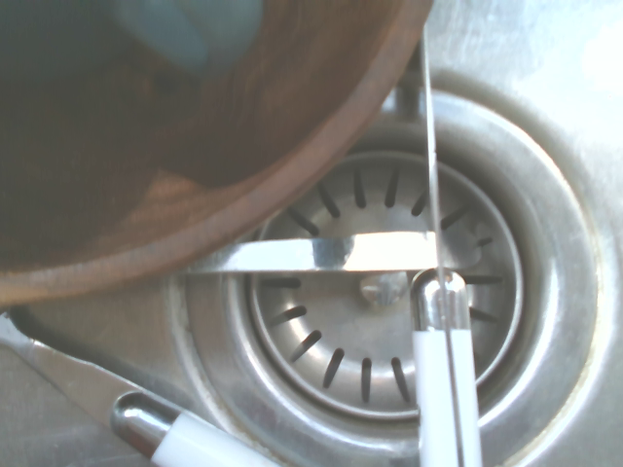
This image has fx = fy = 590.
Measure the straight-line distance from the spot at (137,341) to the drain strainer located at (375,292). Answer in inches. approx 2.9 inches
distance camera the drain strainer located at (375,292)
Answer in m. Its depth is about 0.187 metres.
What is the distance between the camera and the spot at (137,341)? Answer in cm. Somewhere near 16.2 centimetres.
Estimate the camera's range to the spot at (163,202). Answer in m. Close to 0.134 metres.
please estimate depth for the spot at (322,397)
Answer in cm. Depth: 17.4 centimetres.
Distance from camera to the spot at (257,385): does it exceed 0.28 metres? No
